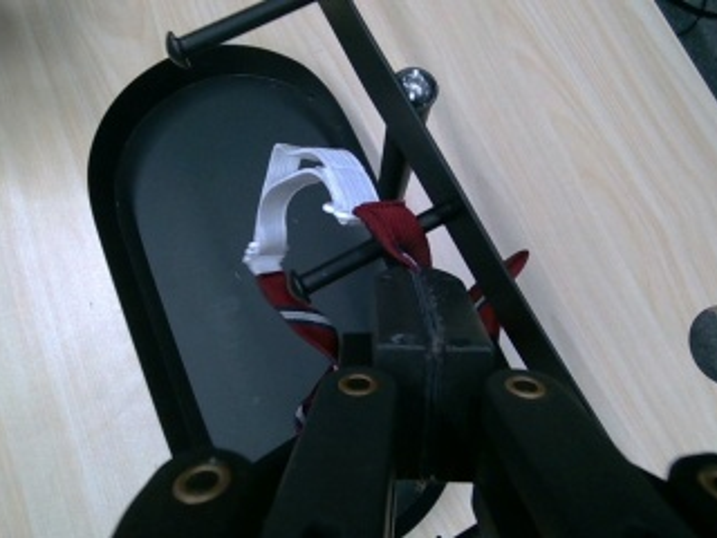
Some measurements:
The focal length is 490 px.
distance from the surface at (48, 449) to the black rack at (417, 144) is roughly 27.5 cm
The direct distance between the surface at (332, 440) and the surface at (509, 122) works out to 30.8 cm.
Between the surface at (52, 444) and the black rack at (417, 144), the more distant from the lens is the surface at (52, 444).
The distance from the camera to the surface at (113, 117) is 29.7 cm.
